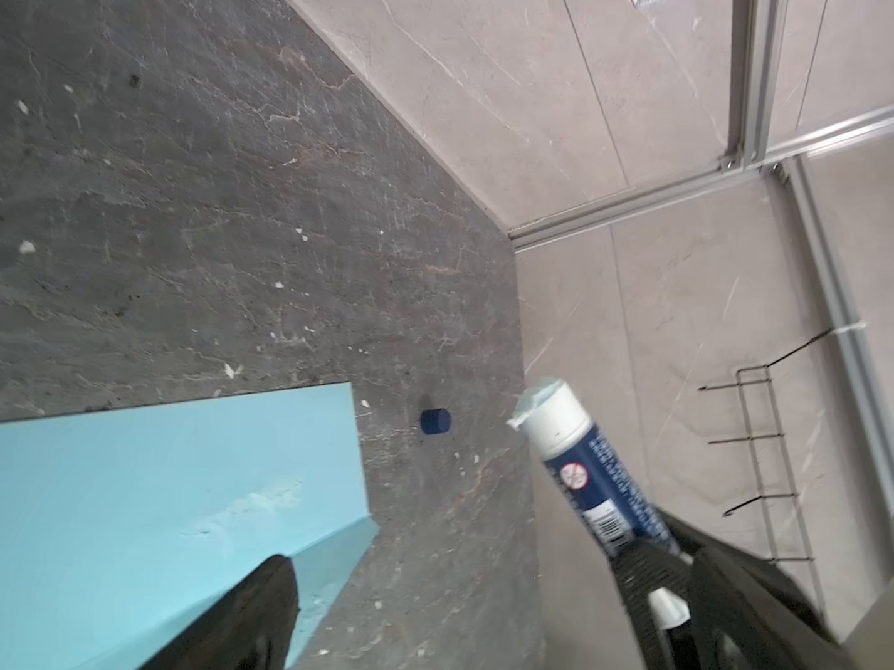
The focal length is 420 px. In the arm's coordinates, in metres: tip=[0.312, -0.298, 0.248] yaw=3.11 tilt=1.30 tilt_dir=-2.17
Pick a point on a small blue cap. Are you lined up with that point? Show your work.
Small blue cap: at (435, 421)
Where the gripper would land if lowered vertically: (26, 586)
Gap right in the image ≈ 0.266 m
Gap up in the image ≈ 0.141 m
Image right, in the arm's axes = (cos(yaw), sin(yaw)) = (cos(3.11), sin(3.11)) = (-1.000, 0.032)
Image up, in the arm's axes = (-sin(yaw), cos(yaw)) = (-0.032, -1.000)
Move = gap right × image right + gap up × image up = 0.266 × (-1.000, 0.032) + 0.141 × (-0.032, -1.000) = (-0.271, -0.132) m
Target = tip + move = (0.312, -0.298) + (-0.271, -0.132) = (0.041, -0.430) m
Distance to move = √((-0.271)² + (-0.132)²) = 0.301 m
Lined up (within 0.02 m)? 0.301 ≥ 0.02, so no
